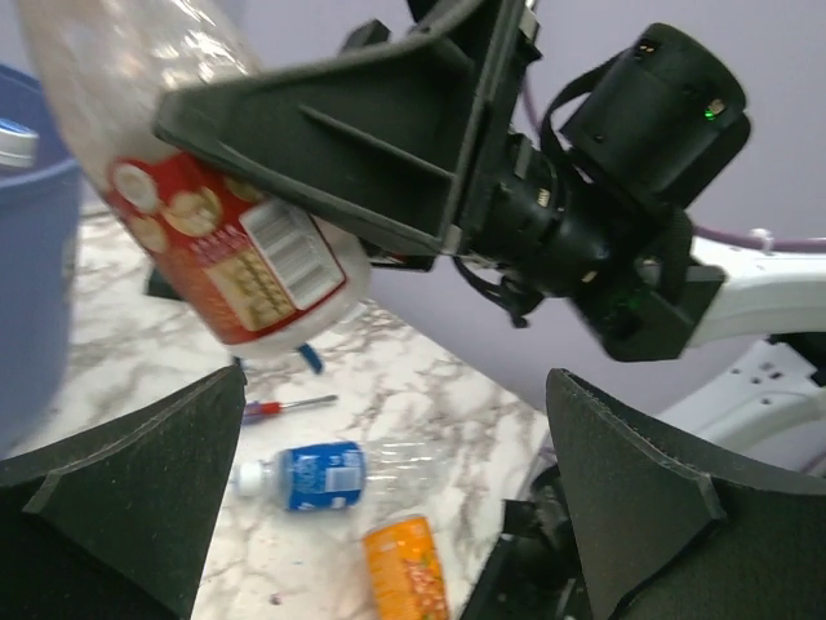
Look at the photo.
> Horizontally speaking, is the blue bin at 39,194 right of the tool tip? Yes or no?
no
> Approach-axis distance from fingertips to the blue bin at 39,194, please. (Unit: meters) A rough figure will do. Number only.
0.17
